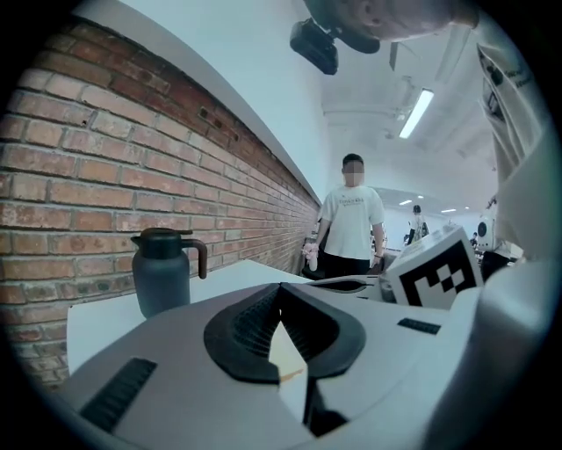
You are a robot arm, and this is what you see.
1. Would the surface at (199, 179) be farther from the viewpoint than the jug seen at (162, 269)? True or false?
true
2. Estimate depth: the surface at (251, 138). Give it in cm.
I'd estimate 60.7 cm.
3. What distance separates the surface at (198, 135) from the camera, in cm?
It's about 36.2 cm away.
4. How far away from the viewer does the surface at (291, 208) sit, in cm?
Roughly 132.5 cm from the viewpoint.
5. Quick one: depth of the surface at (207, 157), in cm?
42.2 cm.
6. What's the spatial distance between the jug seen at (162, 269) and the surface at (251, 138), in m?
~0.670 m
